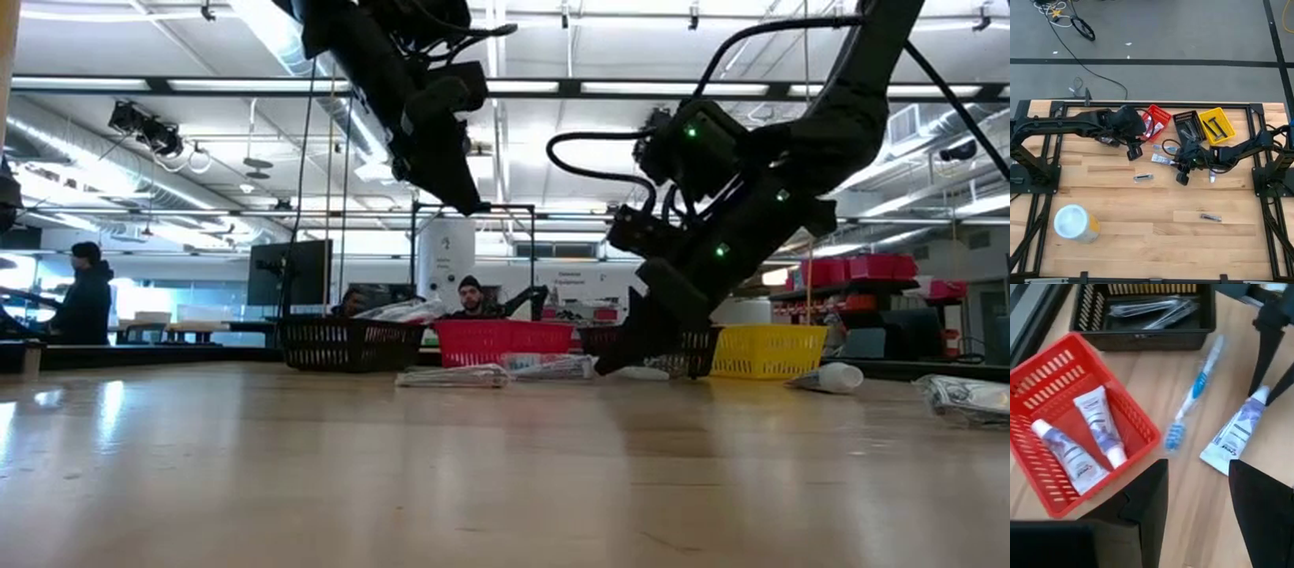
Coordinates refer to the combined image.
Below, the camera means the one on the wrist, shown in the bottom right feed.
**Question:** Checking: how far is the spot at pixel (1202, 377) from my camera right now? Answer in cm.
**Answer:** 28 cm.

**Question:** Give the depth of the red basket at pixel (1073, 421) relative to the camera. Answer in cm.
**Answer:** 30 cm.

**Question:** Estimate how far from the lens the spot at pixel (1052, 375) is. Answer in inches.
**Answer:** 11 in.

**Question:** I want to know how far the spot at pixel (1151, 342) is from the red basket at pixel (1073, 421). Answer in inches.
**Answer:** 5 in.

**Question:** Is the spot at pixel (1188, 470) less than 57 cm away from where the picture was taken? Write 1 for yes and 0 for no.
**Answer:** 1

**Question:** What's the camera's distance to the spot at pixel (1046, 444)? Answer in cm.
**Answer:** 27 cm.

